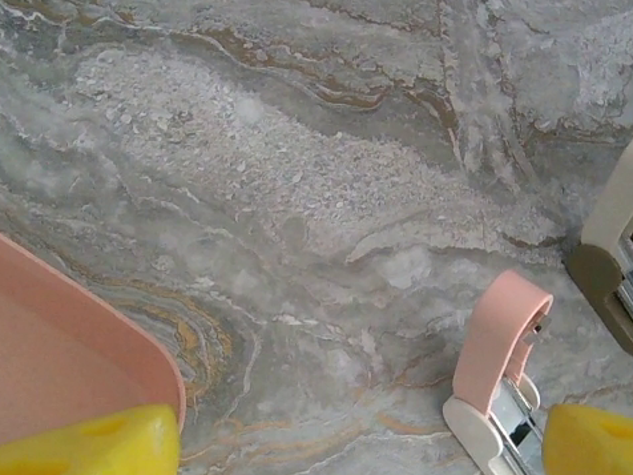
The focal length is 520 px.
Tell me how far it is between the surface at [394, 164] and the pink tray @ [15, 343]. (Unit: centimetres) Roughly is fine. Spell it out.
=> Sixteen centimetres.
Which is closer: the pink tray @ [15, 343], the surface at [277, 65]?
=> The pink tray @ [15, 343].
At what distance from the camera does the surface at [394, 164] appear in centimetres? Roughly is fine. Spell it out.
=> Twenty-three centimetres.
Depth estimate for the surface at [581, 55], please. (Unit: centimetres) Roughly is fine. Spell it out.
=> Thirty centimetres.
